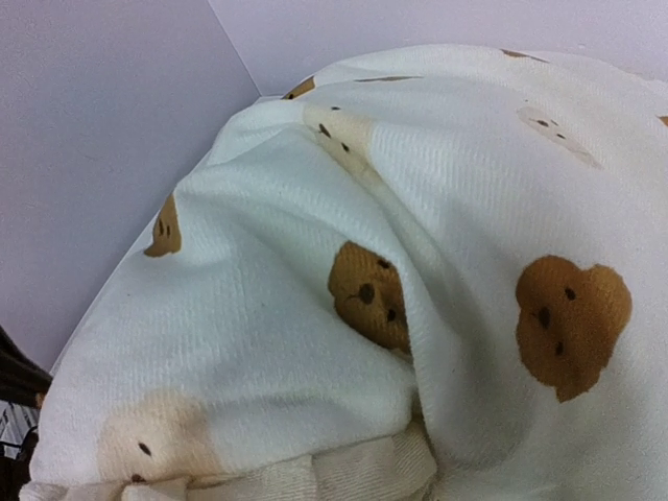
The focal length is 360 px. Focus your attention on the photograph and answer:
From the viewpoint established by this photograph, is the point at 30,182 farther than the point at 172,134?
No

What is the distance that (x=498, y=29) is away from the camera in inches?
14.73

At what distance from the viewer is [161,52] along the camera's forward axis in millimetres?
527

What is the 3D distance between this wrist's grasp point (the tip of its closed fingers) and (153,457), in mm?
48

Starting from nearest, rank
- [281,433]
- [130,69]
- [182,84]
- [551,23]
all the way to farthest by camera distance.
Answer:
1. [281,433]
2. [551,23]
3. [130,69]
4. [182,84]

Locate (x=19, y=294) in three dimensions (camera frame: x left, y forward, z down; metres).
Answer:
(0.481, 0.417, 0.068)

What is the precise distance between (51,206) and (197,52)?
0.39 m

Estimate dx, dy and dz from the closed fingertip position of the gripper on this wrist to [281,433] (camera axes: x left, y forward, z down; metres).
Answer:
(0.009, -0.023, -0.013)

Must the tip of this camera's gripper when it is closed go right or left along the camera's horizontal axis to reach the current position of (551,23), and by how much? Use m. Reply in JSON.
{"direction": "right", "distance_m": 0.280}

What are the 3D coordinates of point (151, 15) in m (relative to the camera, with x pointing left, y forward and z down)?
(0.306, 0.484, -0.414)

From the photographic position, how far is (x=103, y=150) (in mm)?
496

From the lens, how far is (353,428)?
0.07 m

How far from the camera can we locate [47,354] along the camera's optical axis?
46.9 cm

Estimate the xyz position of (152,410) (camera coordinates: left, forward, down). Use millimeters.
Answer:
(39, 69, 36)

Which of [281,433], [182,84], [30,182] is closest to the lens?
[281,433]

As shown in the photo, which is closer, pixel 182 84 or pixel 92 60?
pixel 92 60

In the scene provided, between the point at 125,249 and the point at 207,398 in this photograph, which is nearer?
the point at 207,398

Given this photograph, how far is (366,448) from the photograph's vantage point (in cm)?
7.4

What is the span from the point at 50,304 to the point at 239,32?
0.61m

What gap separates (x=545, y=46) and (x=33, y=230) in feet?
2.54

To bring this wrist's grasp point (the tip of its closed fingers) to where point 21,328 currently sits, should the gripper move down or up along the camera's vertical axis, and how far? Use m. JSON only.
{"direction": "down", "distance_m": 0.072}

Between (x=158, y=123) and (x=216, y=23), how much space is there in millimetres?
243

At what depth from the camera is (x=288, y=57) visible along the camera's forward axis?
2.015ft

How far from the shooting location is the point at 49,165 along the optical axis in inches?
16.72

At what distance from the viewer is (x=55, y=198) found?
44.5 centimetres

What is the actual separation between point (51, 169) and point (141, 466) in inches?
21.80

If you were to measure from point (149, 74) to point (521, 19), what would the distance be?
0.58m
